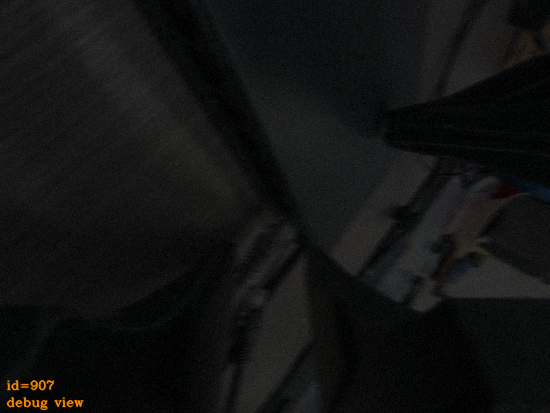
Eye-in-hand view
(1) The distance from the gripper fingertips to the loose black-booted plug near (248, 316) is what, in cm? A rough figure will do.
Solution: around 6cm
